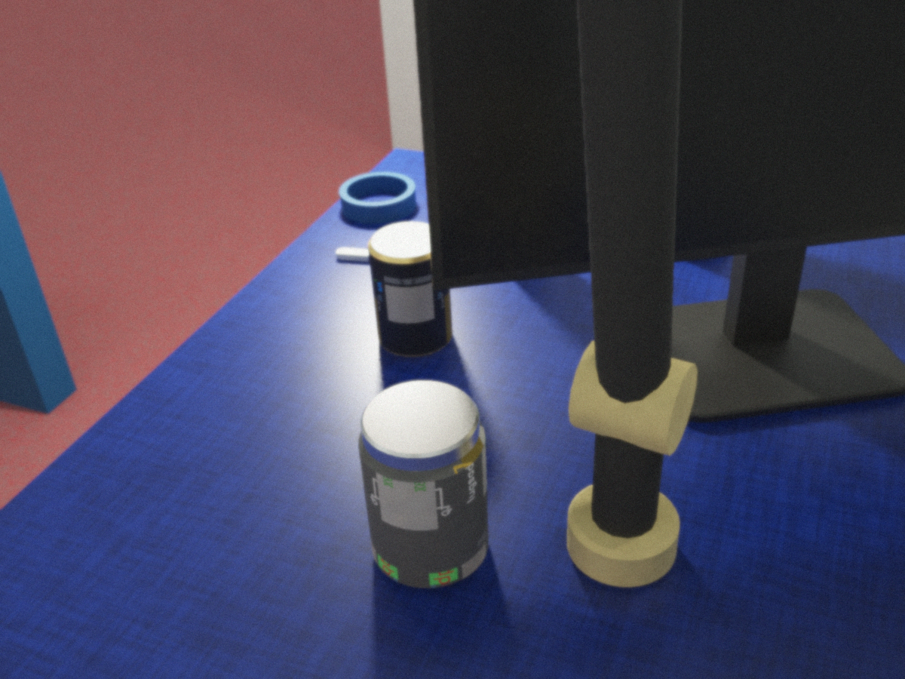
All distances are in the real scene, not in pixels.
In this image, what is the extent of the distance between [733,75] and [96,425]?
0.610 meters

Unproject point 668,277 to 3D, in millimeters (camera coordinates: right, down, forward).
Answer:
(119, -34, 516)

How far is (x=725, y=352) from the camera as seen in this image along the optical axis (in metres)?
0.863

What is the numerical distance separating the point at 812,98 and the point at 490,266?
0.928 ft

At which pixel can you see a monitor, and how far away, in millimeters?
(745, 179), 761 millimeters

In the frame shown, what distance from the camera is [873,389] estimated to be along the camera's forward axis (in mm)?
809

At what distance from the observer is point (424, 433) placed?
60.9 centimetres

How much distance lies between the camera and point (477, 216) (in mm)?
743

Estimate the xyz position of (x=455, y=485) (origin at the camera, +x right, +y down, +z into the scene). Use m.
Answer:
(0.002, 0.095, 0.610)

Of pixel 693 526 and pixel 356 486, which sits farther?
pixel 356 486

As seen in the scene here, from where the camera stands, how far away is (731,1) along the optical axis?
2.217ft

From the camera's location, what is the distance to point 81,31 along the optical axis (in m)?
4.136

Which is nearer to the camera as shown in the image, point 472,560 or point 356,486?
point 472,560

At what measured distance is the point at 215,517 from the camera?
733mm

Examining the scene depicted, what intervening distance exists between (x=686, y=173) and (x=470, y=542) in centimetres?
33.9

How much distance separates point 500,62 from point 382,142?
7.670 ft

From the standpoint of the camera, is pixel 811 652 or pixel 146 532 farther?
pixel 146 532

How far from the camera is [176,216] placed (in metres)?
2.606

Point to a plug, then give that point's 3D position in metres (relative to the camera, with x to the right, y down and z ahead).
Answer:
(352, 254), at (-0.112, -0.095, 1.048)
